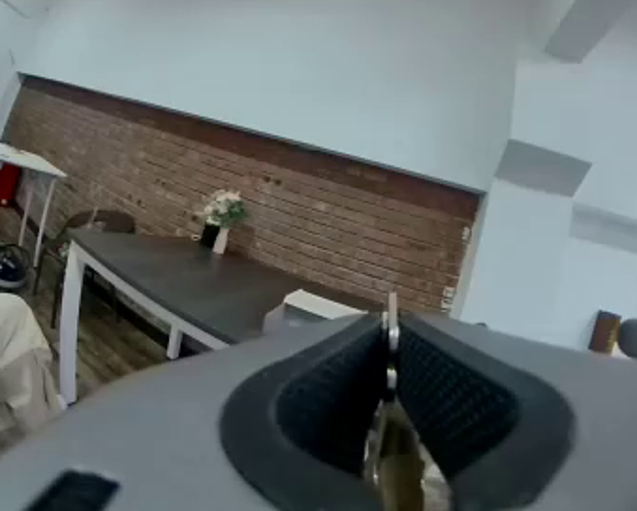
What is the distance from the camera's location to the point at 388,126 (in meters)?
1.24

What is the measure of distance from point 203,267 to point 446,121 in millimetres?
1284

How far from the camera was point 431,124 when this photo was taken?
46.36 inches

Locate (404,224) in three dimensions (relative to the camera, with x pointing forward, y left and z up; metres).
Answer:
(1.380, -0.430, 0.145)

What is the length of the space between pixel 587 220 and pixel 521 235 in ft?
1.57

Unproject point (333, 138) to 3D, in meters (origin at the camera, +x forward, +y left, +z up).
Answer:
(1.326, -0.061, 0.577)

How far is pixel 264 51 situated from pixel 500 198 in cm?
156.3

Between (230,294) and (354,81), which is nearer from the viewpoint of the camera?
(230,294)

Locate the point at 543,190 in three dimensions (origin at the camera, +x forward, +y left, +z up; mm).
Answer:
(994, -1001, 237)

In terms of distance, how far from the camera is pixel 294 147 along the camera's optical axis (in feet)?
5.02

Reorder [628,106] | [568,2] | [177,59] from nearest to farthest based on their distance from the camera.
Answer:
[568,2] < [628,106] < [177,59]

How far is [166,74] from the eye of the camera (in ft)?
5.41

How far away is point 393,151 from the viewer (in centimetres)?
124.3

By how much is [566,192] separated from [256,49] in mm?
1894

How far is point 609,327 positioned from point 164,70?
310.8 centimetres

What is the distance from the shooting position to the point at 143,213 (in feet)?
6.13

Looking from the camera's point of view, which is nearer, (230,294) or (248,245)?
(230,294)

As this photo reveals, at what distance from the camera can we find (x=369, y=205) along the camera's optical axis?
4.681 ft

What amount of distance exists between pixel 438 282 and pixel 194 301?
106.6 cm

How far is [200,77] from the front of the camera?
5.117ft

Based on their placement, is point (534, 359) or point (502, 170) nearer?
point (534, 359)

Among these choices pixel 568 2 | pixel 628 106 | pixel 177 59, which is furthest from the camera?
pixel 177 59

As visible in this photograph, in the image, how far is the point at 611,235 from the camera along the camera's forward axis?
1.03m
